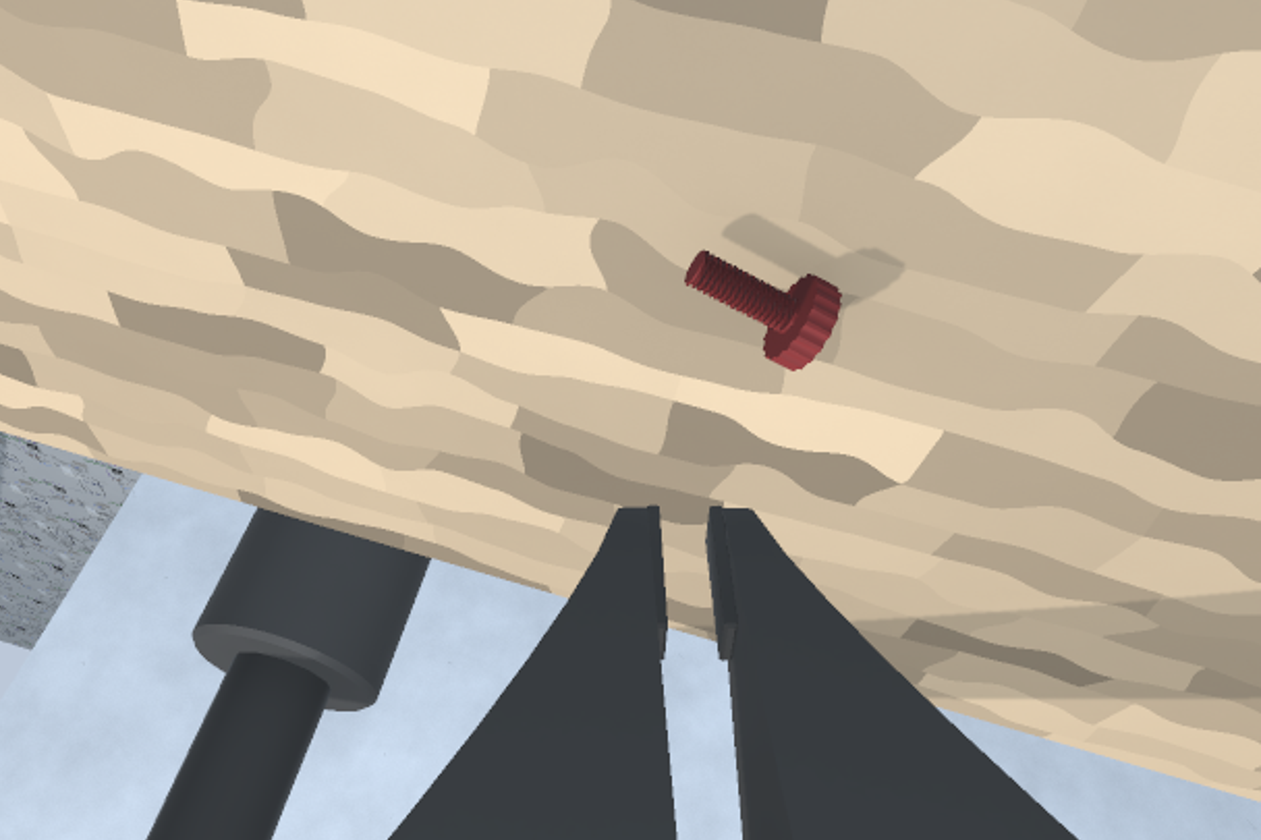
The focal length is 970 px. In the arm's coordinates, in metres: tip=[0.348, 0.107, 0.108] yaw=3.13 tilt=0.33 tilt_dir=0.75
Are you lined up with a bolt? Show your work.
Bolt: pixel (785, 314)
Where the gripper would land: (789, 24)
Gap right in the picture ≈ 0.010 m
Gap up in the picture ≈ -0.055 m
Picture right, in the arm's axes = (cos(yaw), sin(yaw)) = (cos(3.13), sin(3.13)) = (-1.000, 0.012)
Picture up, in the arm's axes = (-sin(yaw), cos(yaw)) = (-0.012, -1.000)
Move = gap right · picture right + gap up · picture up = 0.010 · (-1.000, 0.012) + (-0.055) · (-0.012, -1.000) = (-0.009, 0.055) m
Target = tip + move = (0.348, 0.107) + (-0.009, 0.055) = (0.339, 0.162) m
Length of the move = √((-0.009)² + 0.055²) = 0.056 m
Lined up (within 0.02 m)? 0.056 ≥ 0.02, so no
